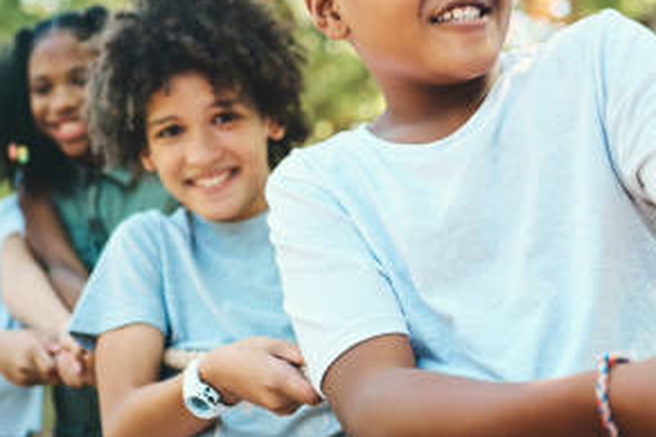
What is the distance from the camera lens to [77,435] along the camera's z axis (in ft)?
9.57

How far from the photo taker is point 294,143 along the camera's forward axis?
9.04 feet

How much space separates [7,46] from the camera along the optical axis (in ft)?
11.5

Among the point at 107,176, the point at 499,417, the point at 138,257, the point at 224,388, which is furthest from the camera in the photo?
the point at 107,176

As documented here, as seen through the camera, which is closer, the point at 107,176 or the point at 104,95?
the point at 104,95

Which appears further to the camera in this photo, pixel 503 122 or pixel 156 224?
pixel 156 224

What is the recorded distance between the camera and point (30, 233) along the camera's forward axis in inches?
121

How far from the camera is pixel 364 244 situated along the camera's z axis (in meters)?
1.58

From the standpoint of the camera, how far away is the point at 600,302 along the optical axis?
1.38m

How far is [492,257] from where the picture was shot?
148 cm

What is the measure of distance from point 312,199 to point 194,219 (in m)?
0.84

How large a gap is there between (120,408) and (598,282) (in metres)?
1.08

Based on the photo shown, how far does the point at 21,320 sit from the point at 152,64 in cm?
92

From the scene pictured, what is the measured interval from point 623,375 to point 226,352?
852mm

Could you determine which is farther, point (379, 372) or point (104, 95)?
point (104, 95)

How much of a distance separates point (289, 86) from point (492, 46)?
1094mm

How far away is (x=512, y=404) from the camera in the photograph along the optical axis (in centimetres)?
119

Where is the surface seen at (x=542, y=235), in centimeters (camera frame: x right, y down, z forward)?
(31, 2, 144)

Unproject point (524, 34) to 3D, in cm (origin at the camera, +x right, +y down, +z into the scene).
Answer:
(107, -101, 542)

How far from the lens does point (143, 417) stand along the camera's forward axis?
2.02 m

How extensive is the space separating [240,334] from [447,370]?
2.62 feet

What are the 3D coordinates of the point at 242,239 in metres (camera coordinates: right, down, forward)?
(-0.20, 0.05, 2.33)

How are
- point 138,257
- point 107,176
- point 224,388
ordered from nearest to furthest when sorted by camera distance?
point 224,388, point 138,257, point 107,176
